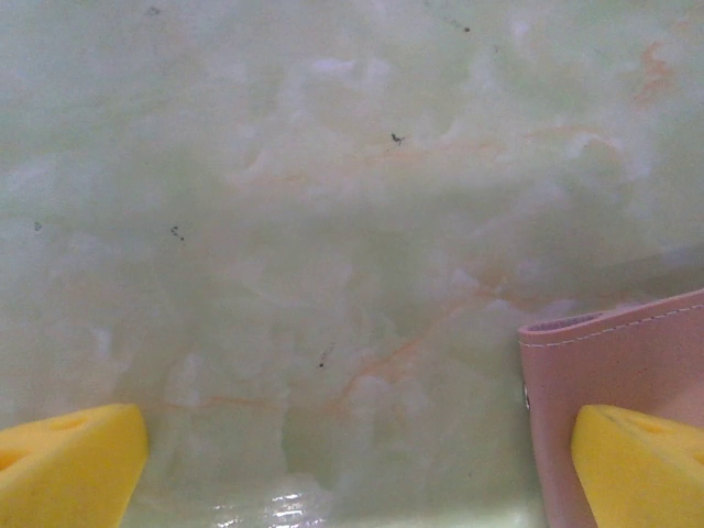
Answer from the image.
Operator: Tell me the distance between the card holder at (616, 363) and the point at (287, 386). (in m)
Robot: 0.072 meters
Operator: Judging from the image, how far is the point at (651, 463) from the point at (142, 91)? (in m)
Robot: 0.120 meters
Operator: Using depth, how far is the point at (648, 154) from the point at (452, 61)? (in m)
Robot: 0.053 meters
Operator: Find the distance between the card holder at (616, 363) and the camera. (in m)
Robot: 0.093 meters
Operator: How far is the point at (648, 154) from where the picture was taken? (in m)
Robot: 0.104 meters
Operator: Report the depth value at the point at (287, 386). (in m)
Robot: 0.097 meters
